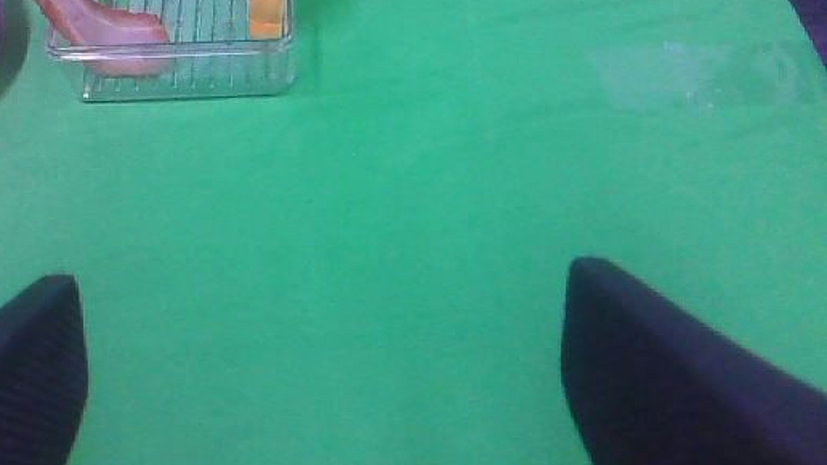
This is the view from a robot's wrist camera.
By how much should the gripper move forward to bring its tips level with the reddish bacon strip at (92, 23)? 33.7cm
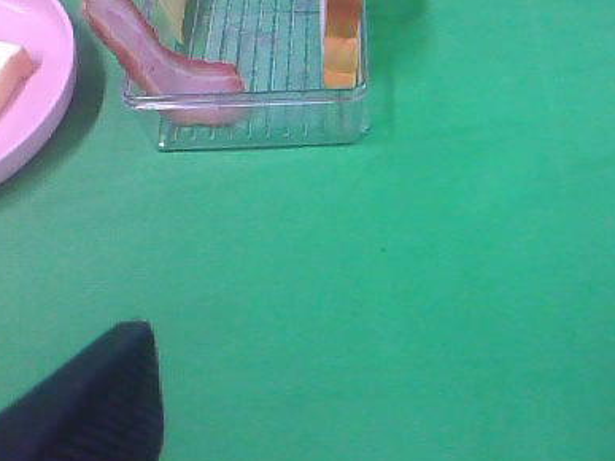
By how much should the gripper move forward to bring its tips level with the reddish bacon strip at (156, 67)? 33.5cm
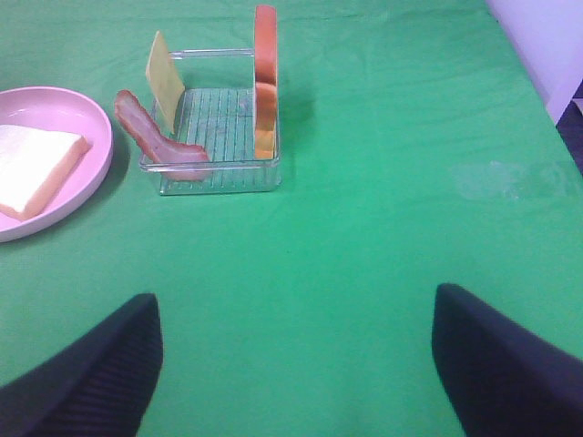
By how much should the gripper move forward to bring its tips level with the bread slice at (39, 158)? 34.3cm
